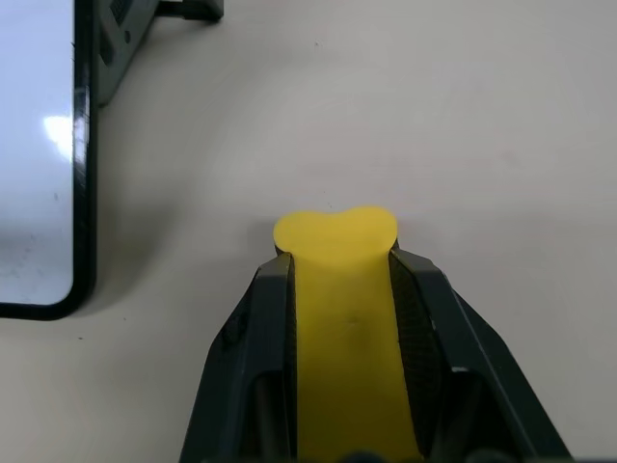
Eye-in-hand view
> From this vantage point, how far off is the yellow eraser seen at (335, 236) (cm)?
Maybe 10.1 cm.
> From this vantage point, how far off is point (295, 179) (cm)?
Maybe 12.3 cm.
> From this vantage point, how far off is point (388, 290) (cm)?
Maybe 9.6 cm.
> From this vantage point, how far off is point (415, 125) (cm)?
Maybe 13.0 cm.
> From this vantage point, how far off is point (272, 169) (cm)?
Maybe 12.3 cm.
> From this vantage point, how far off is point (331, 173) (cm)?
Maybe 12.4 cm.
